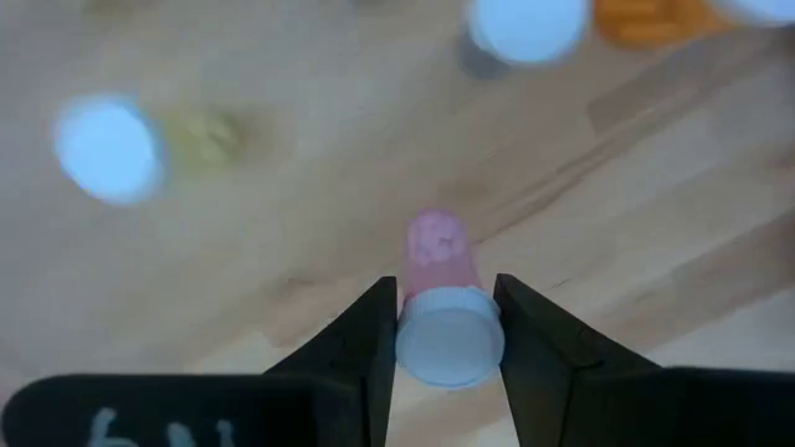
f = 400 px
Prompt: The round white cap at (451, 337) is how far from the camera in cm? Format: JSON
Response: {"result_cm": 8.7}

Prompt: What's the actual width across the round white cap at (451, 337) in cm? Format: JSON
Response: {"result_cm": 2.3}

Prompt: Work out how far the yellowish bottle at (641, 24) is from the camera's viewpoint. Report lengths in cm. Format: JSON
Response: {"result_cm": 15.1}

